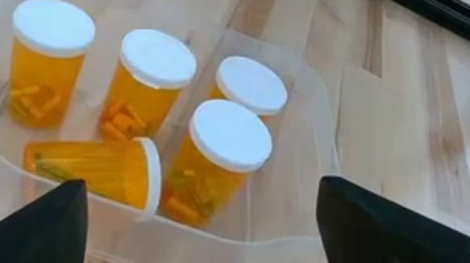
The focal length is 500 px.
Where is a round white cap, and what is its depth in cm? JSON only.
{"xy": [156, 56], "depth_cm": 28.2}
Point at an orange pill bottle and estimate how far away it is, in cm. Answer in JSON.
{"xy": [51, 23], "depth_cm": 27.3}
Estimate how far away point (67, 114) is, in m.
0.323
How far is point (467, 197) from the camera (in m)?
0.417
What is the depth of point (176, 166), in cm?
28.4
